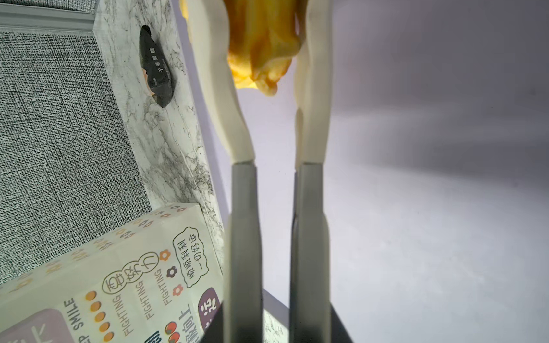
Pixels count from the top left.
> Find the distance between the point at <529, 330> and the camera.
About 0.089 metres
> What's the distance between the point at <279, 326> and the point at <202, 160>?
About 0.211 metres
> How long would a straight line from the point at <473, 11> to the point at <529, 330> be?
About 0.119 metres
> Which sits in front relative to the camera, the point at <279, 326> or the point at <59, 169>?
The point at <279, 326>
